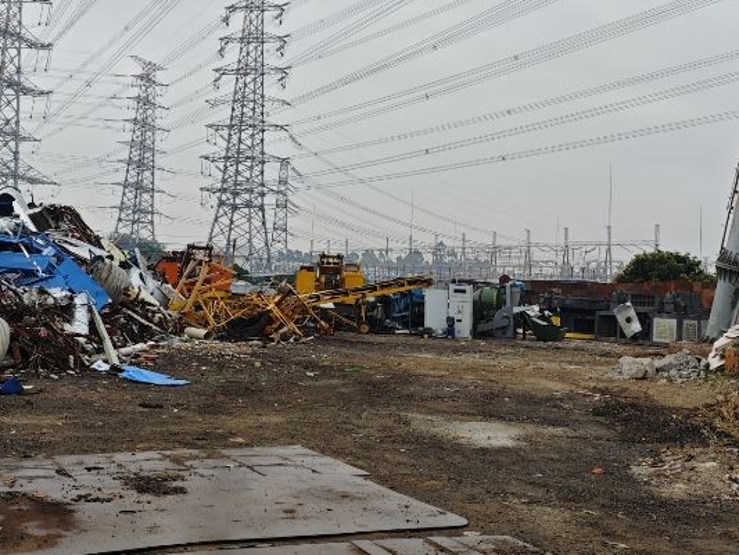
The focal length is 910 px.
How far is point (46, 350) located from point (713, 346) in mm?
11477

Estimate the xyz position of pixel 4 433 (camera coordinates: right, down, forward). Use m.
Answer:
(-3.70, 1.58, 9.24)

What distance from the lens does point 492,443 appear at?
10.1 meters

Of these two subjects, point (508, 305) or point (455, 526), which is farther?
point (508, 305)

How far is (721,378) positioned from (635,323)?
16065 millimetres

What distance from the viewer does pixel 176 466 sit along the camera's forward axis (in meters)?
7.79

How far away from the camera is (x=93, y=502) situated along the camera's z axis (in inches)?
251

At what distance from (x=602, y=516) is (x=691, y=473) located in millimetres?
1982

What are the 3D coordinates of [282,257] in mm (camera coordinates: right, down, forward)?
(-5403, -1266, 55957)

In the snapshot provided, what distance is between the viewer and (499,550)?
19.3ft

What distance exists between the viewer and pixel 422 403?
13157 mm

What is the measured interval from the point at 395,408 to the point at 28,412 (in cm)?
473

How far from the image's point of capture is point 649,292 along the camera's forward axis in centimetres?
3534

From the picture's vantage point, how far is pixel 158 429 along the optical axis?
10033 mm

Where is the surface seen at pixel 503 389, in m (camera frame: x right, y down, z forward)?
(2.17, 1.79, 15.08)

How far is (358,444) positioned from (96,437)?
8.85 ft

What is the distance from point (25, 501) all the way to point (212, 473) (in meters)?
1.68

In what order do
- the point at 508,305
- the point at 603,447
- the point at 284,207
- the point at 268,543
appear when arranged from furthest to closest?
the point at 284,207 > the point at 508,305 > the point at 603,447 > the point at 268,543

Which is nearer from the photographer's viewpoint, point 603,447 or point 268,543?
point 268,543

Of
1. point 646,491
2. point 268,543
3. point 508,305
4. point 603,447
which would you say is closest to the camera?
point 268,543

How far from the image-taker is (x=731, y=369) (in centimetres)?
1410

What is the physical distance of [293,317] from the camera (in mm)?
24155

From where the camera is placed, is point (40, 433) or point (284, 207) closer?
point (40, 433)
